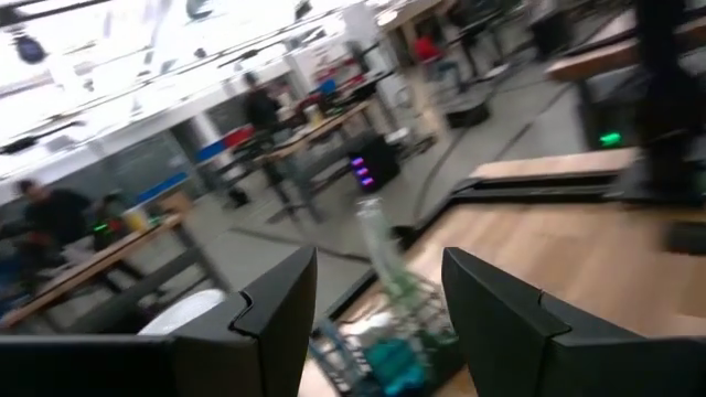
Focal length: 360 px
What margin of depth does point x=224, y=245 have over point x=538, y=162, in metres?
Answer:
That's about 3.3 metres.
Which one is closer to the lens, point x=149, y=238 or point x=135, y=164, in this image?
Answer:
Closer: point x=149, y=238
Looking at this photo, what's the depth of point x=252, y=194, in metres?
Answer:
That's 4.8 metres.
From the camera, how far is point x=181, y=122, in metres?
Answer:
Roughly 4.4 metres from the viewpoint.
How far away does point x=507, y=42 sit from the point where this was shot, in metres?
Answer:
It's 4.6 metres away.
